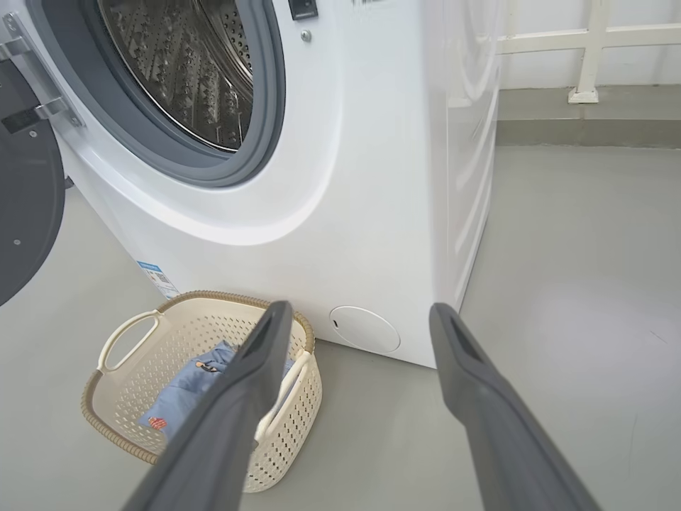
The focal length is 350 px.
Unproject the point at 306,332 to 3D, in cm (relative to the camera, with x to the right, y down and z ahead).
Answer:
(-4.2, 9.5, 43.9)

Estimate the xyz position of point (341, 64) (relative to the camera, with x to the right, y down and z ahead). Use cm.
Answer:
(0.1, -14.0, 25.7)

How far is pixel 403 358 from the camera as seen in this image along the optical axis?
496 millimetres

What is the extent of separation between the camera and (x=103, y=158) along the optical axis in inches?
19.80

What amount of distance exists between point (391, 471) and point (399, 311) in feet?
0.629

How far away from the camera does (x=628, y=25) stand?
2.548ft

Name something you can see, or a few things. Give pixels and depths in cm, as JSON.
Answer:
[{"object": "low grey ledge", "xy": [640, 107], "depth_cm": 81.3}]

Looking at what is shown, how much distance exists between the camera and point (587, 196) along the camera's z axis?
0.723 metres

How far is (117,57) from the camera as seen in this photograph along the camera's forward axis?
0.448 meters

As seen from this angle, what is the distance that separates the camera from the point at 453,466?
40.9 centimetres

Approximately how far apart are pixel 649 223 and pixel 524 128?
1.281 feet

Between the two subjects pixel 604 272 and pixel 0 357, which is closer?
pixel 604 272

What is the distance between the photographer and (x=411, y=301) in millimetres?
401

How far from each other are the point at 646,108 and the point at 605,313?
62.2 cm

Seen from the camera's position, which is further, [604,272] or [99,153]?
[604,272]

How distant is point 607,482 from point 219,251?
543 mm

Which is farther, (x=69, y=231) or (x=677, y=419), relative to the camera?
(x=69, y=231)

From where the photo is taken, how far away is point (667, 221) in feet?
2.039
